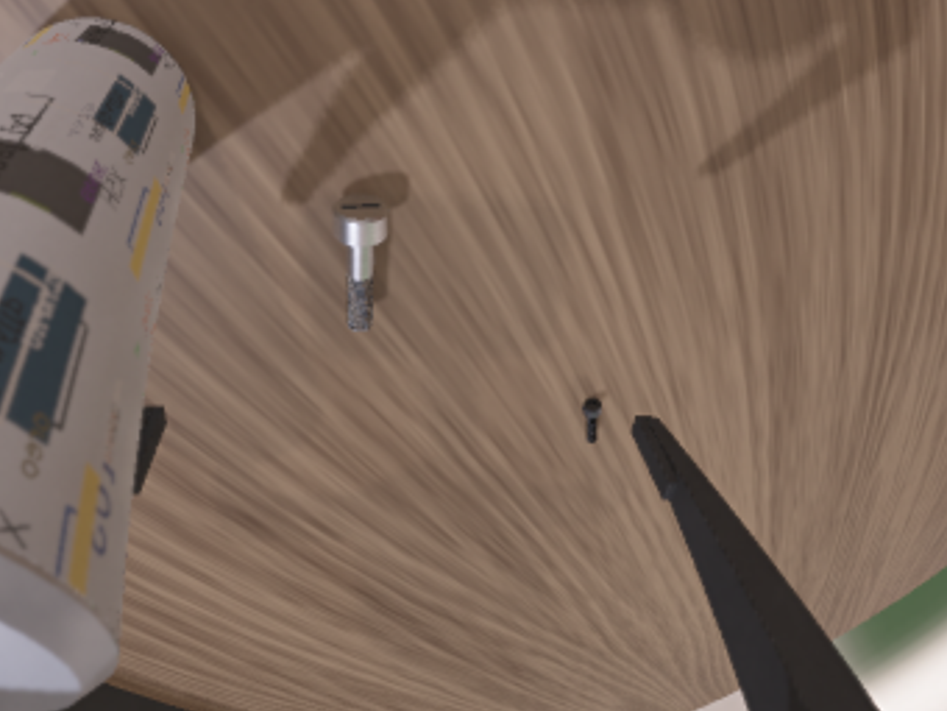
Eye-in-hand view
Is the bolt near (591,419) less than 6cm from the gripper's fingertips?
nope

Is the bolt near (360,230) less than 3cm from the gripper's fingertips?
nope

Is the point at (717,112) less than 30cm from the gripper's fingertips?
yep

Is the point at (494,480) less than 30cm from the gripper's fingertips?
yep

